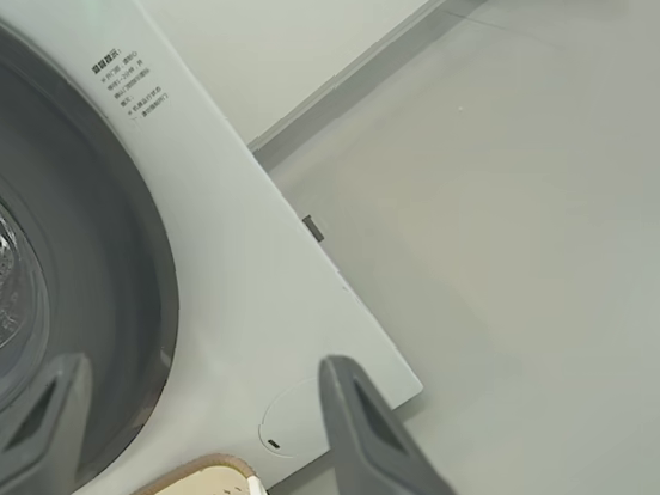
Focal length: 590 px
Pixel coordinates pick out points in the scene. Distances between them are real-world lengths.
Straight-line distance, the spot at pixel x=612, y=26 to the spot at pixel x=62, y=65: 80.8 cm.
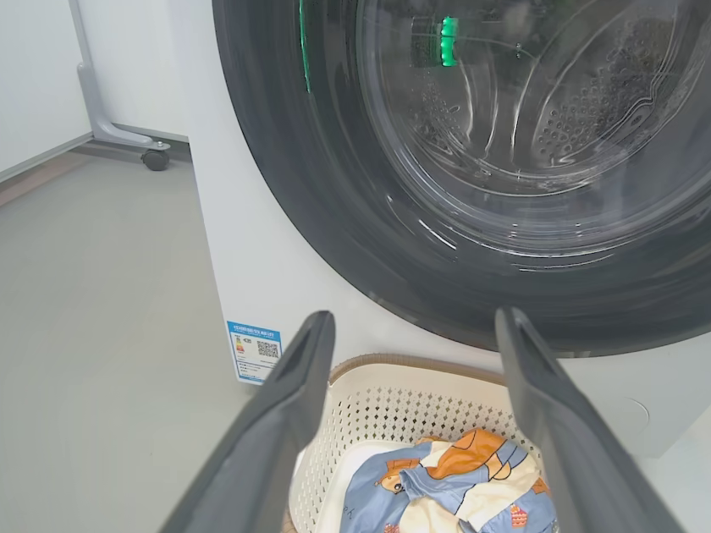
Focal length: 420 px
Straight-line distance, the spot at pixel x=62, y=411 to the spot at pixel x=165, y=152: 74.1 cm.
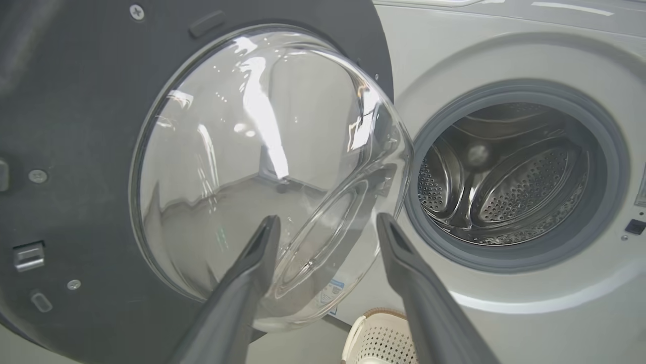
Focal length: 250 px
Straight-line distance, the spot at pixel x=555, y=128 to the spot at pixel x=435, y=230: 24.6 cm.
